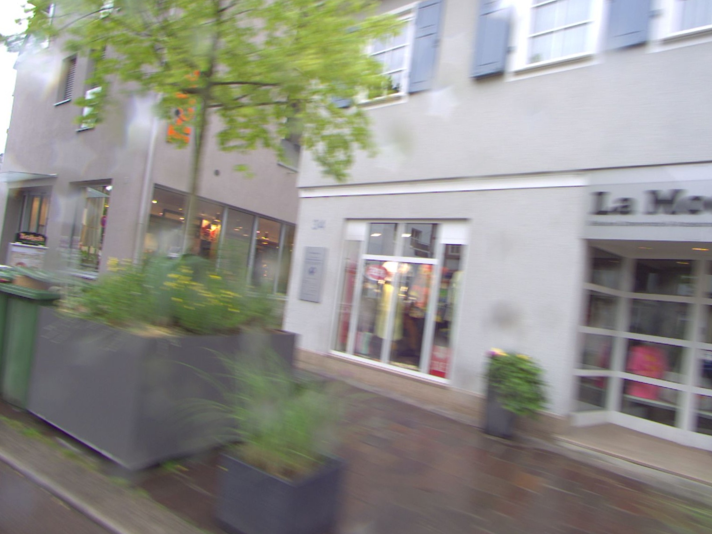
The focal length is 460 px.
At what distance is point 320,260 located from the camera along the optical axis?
25.9ft

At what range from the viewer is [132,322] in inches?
133

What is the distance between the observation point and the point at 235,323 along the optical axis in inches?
141

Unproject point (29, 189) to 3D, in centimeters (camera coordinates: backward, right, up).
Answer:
(-1561, -1054, 238)

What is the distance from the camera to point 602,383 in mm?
6558

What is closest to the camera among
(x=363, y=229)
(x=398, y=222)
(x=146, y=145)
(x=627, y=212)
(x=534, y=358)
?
(x=627, y=212)

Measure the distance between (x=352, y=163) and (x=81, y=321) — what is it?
3.07 m

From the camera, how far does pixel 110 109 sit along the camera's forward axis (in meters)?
4.30

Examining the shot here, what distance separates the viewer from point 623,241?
4.82m

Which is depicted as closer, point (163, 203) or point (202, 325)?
point (202, 325)

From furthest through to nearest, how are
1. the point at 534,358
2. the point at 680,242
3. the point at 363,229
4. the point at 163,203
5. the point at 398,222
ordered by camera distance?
the point at 163,203 > the point at 363,229 > the point at 398,222 > the point at 534,358 > the point at 680,242

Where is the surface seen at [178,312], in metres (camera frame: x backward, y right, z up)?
(-3.38, -1.28, -0.32)

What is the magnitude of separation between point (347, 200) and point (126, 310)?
473cm

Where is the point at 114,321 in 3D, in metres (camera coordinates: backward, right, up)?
(-3.39, -1.72, -0.38)

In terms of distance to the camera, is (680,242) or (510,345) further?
(510,345)

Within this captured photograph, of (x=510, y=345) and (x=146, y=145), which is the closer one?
(x=510, y=345)

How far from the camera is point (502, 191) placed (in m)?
5.83

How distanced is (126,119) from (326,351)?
4.42 metres

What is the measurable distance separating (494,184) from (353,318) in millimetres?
3316

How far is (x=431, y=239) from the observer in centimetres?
1120

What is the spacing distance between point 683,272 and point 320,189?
909cm

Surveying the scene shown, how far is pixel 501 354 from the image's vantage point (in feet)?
16.5

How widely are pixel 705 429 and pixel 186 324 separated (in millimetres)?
7153
